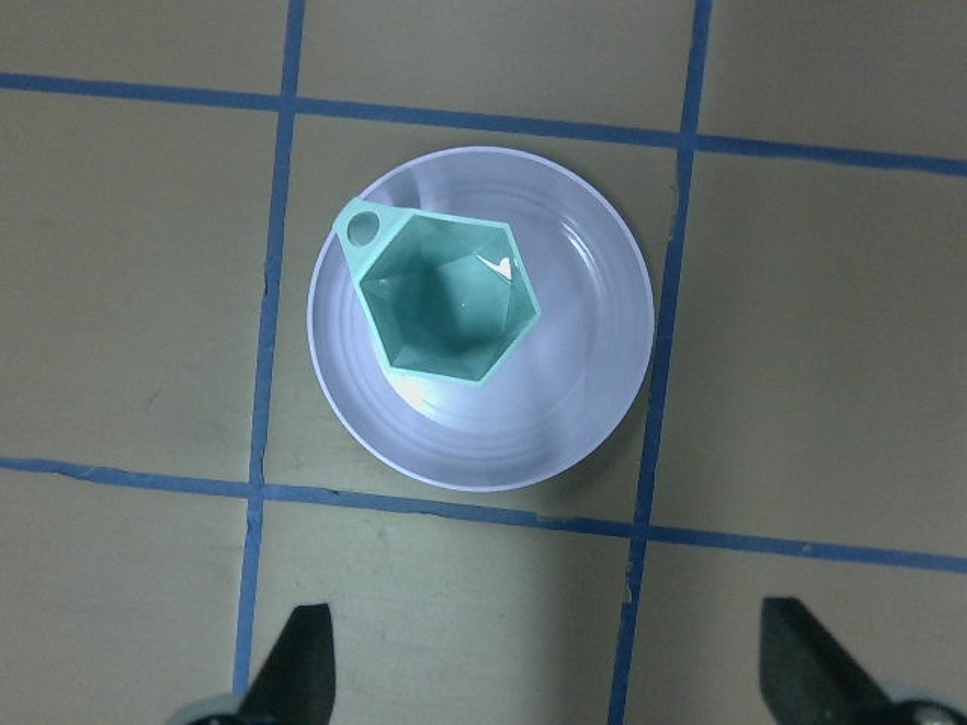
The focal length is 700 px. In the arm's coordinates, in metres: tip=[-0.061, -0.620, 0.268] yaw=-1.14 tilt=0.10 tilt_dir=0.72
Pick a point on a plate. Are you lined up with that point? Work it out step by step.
Plate: pixel (505, 434)
Where the gripper would land: (524, 451)
Gap right in the picture ≈ -0.012 m
Gap up in the picture ≈ 0.010 m
Picture right, in the arm's axes = (cos(yaw), sin(yaw)) = (cos(-1.14), sin(-1.14)) = (0.418, -0.909)
Picture up, in the arm's axes = (-sin(yaw), cos(yaw)) = (0.909, 0.418)
Move = gap right · picture right + gap up · picture up = -0.012 · (0.418, -0.909) + 0.010 · (0.909, 0.418) = (0.004, 0.015) m
Target = tip + move = (-0.061, -0.620) + (0.004, 0.015) = (-0.057, -0.605) m
Distance to move = √(0.004² + 0.015²) = 0.016 m
Lined up (within 0.02 m)? 0.016 < 0.02, so yes
